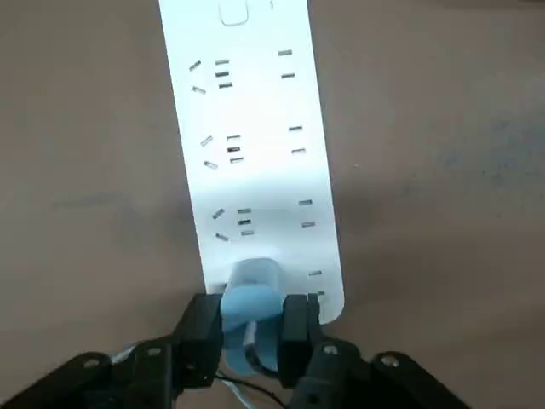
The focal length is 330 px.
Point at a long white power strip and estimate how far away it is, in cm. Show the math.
Location: (241, 54)
Endpoints: (186, 168), (325, 150)
Apparent span = sqrt((325 - 186)**2 + (168 - 150)**2) = 140 px
Real span ~ 8.0 cm
Depth = focal length * real span / apparent span = 330 * 8.0 / 140 = 18.9 cm
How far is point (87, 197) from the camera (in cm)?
21.1
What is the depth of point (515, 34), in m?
0.202
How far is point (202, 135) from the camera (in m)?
0.186
